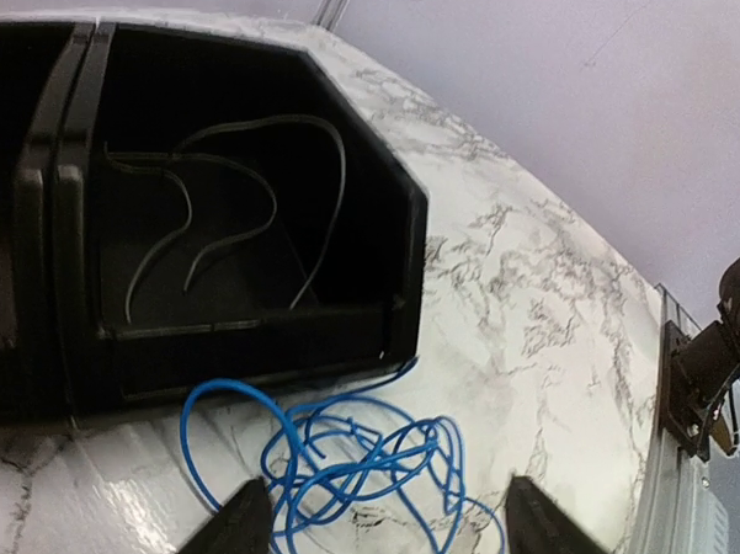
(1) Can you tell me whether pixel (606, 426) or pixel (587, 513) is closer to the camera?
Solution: pixel (587, 513)
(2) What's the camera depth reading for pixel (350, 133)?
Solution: approx. 16.8 centimetres
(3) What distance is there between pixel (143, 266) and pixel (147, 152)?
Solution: approx. 9.1 centimetres
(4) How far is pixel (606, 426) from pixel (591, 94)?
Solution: approx. 45.6 centimetres
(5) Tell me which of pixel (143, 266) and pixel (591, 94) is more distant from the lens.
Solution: pixel (591, 94)
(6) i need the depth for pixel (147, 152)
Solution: approx. 21.0 centimetres
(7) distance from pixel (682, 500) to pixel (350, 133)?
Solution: approx. 31.9 centimetres
